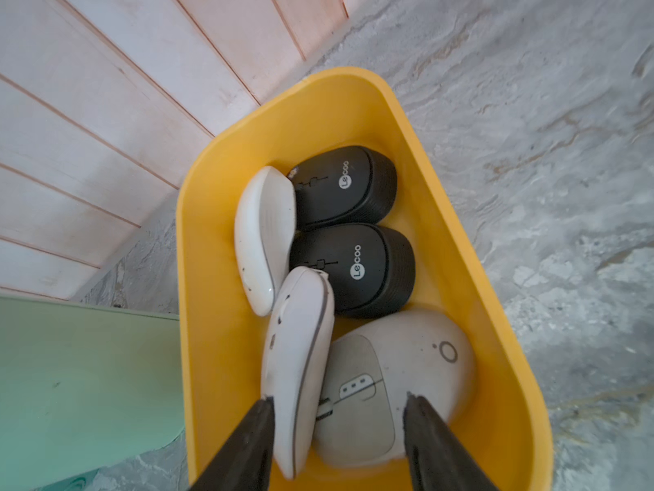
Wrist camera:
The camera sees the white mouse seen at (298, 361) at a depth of 12.6 cm.
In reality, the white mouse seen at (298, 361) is 3.1 cm wide.
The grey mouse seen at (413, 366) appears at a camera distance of 13.3 cm.
